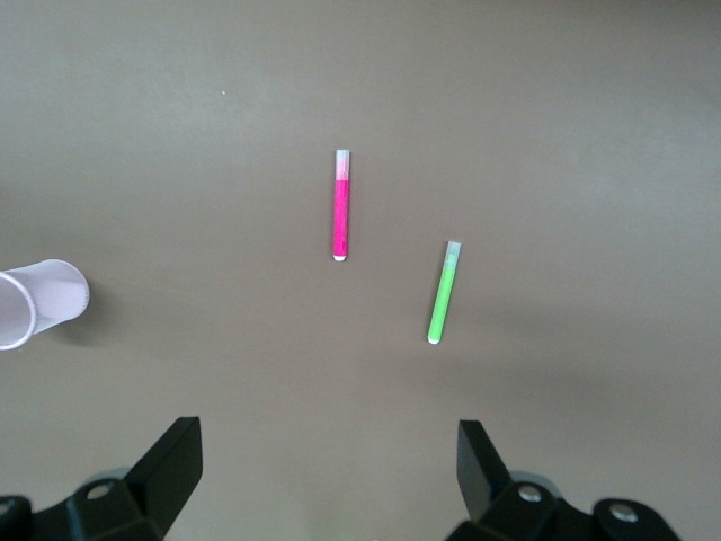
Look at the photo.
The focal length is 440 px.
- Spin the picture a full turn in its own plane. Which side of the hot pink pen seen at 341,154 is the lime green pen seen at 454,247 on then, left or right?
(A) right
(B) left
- A
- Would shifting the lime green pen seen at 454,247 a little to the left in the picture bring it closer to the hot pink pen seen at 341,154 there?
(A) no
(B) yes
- B
